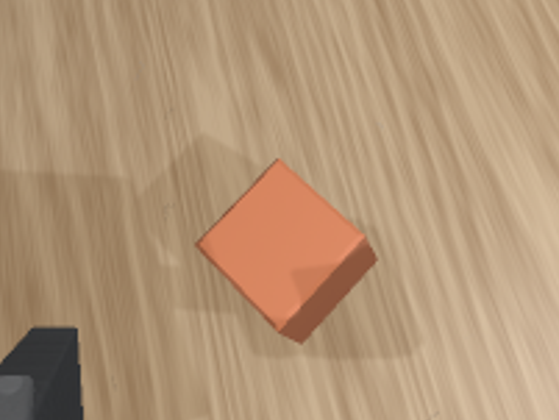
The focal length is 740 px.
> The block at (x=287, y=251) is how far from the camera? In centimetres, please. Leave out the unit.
20.7
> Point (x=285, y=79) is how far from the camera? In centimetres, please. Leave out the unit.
26.0
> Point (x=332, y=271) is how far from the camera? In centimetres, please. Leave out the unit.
20.4
